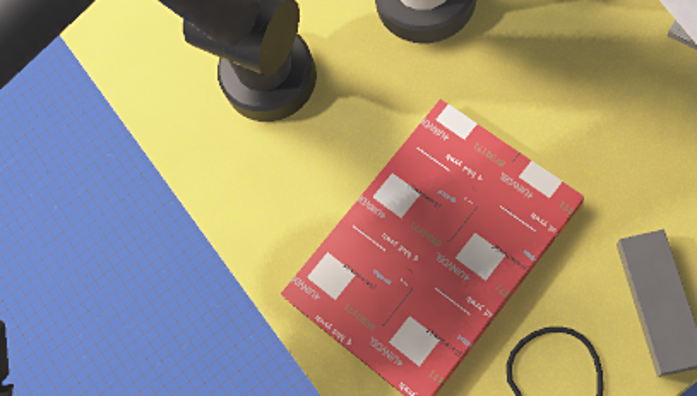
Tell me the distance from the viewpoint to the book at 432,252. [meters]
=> Looks like 0.918 m.
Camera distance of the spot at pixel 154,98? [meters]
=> Roughly 1.034 m.
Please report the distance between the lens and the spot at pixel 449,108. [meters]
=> Estimated at 0.960 m.
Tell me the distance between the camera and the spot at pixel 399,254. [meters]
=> About 0.921 m from the camera.
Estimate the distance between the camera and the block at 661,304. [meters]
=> Its depth is about 0.874 m.
